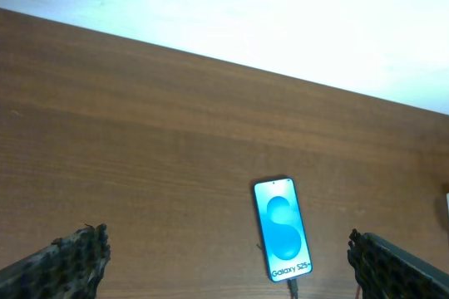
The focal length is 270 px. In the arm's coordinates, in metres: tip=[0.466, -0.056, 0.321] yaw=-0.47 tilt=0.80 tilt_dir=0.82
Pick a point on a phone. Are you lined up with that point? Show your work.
Phone: pixel (288, 257)
Going straight down, the gripper lands at: (170, 235)
Error right in the image: about 0.188 m
Error up in the image: about -0.031 m
Image right, in the arm's axes = (cos(yaw), sin(yaw)) = (cos(-0.47), sin(-0.47)) = (0.892, -0.453)
Image up, in the arm's axes = (-sin(yaw), cos(yaw)) = (0.453, 0.892)
Move = error right * image right + error up * image up = 0.188 * (0.892, -0.453) + (-0.031) * (0.453, 0.892) = (0.154, -0.113) m
Goal = tip + move = (0.466, -0.056) + (0.154, -0.113) = (0.620, -0.169) m
Distance to move = sqrt(0.154^2 + (-0.113)^2) = 0.191 m
Lined up (within 0.02 m)? 0.191 >= 0.02, so no
